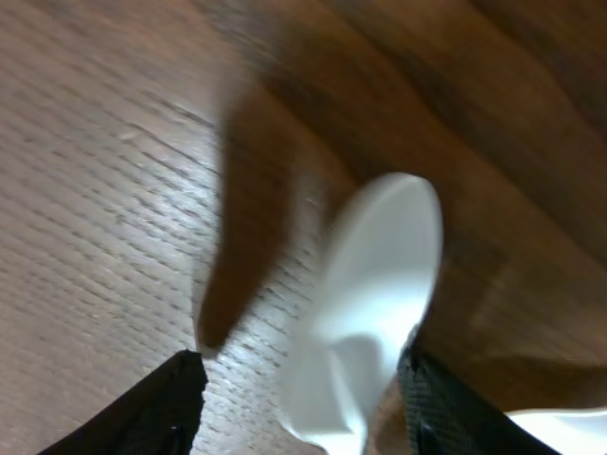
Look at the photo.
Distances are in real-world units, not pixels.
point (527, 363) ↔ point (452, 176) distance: 5.0 cm
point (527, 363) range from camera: 9.4 cm
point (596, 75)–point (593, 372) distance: 6.6 cm
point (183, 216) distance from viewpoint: 8.5 cm
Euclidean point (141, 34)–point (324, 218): 4.7 cm
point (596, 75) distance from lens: 6.9 cm
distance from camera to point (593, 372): 9.4 cm
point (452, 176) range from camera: 7.8 cm
